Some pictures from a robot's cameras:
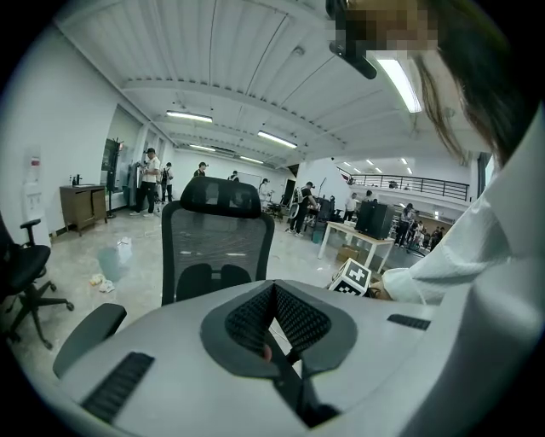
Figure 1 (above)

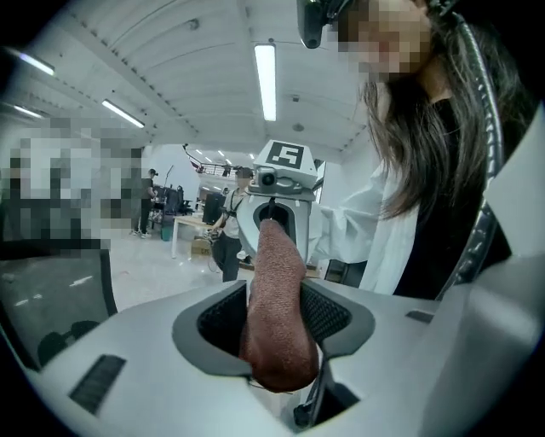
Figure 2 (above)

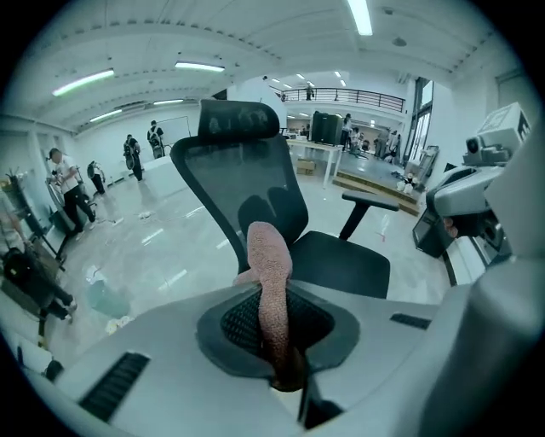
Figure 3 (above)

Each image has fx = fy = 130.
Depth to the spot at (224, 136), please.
I'd say 0.41 metres.

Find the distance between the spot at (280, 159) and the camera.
Somewhere near 0.60 metres.

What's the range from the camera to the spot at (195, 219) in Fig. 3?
Approximately 1.56 metres.

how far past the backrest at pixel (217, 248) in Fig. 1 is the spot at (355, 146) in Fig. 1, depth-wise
By about 2.42 metres.

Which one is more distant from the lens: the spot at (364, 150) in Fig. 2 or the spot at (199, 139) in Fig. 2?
The spot at (199, 139) in Fig. 2 lies farther out.

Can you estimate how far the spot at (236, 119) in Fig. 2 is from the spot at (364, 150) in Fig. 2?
They're about 2.73 metres apart.

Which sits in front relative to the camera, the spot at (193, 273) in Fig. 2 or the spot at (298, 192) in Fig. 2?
The spot at (298, 192) in Fig. 2 is nearer the lens.

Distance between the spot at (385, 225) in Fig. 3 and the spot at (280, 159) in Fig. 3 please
That's roughly 1.86 metres.

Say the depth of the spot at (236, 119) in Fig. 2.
About 2.35 metres from the camera.

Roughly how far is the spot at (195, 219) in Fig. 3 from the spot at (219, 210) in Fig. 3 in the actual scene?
The distance is about 1.43 metres.

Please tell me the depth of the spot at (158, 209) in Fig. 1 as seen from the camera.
That's 3.07 metres.

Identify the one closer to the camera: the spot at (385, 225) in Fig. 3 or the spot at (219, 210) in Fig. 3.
The spot at (219, 210) in Fig. 3 is closest.

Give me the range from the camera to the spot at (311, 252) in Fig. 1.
Looks like 2.79 metres.

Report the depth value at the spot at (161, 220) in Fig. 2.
About 2.73 metres from the camera.

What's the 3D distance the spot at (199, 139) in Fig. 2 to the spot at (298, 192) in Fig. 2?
Close to 4.17 metres.

